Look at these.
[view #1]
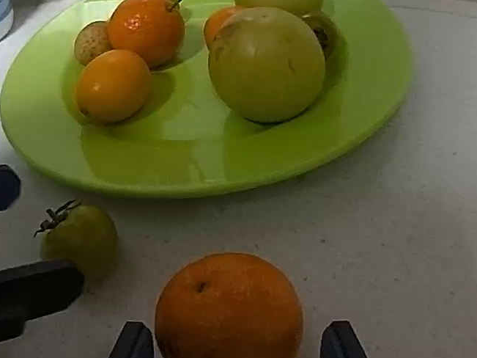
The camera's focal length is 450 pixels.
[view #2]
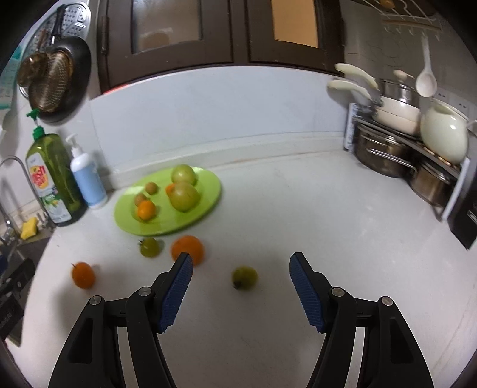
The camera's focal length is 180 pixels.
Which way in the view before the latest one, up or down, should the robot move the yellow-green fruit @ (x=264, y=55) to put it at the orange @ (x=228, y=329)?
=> Down
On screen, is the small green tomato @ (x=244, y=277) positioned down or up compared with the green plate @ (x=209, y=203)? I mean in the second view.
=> Down
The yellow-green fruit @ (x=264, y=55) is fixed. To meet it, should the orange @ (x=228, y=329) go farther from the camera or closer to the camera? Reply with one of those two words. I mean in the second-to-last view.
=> Farther
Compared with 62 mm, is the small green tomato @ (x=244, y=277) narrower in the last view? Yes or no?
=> Yes
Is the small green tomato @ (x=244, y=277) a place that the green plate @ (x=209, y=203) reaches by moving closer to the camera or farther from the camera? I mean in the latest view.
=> Closer
